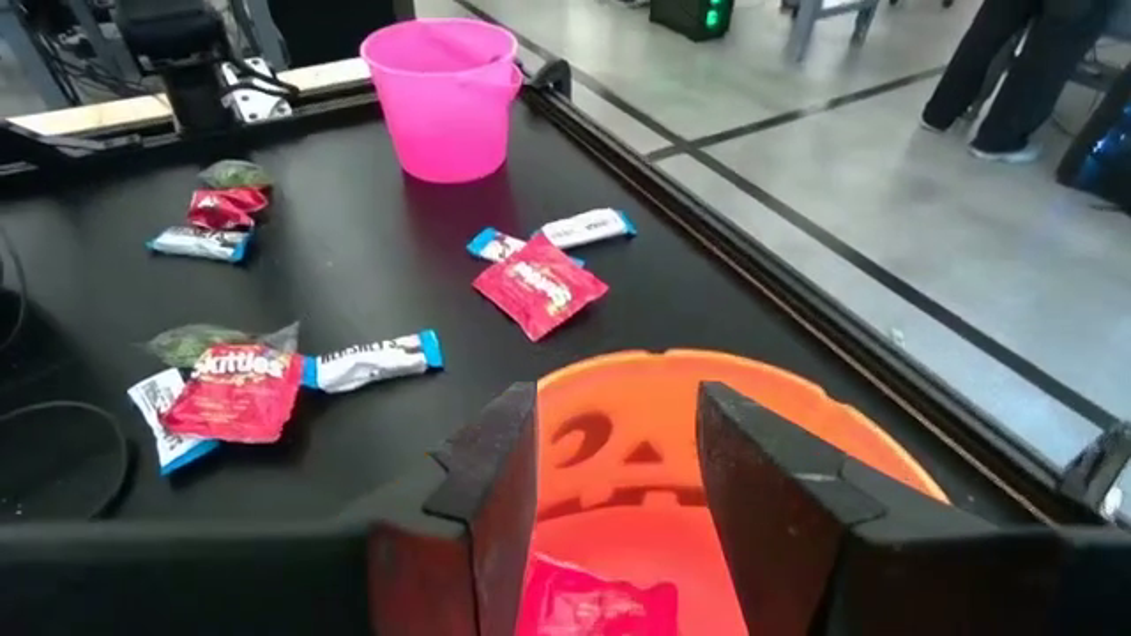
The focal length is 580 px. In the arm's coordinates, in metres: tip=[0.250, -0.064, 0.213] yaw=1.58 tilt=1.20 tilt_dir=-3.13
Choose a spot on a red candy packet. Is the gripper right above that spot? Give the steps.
Red candy packet: at (539, 288)
Going straight down, the gripper lands: below the picture
Error right in the picture ≈ -0.031 m
Error up in the picture ≈ 0.278 m
Picture right, in the arm's axes = (cos(yaw), sin(yaw)) = (cos(1.58), sin(1.58)) = (-0.009, 1.000)
Picture up, in the arm's axes = (-sin(yaw), cos(yaw)) = (-1.000, -0.009)
Move = error right × picture right + error up × picture up = -0.031 × (-0.009, 1.000) + 0.278 × (-1.000, -0.009) = (-0.278, -0.034) m
Target = tip + move = (0.250, -0.064) + (-0.278, -0.034) = (-0.028, -0.098) m
Length of the move = √((-0.278)² + (-0.034)²) = 0.280 m
Lined up (within 0.02 m)? 0.280 ≥ 0.02, so no
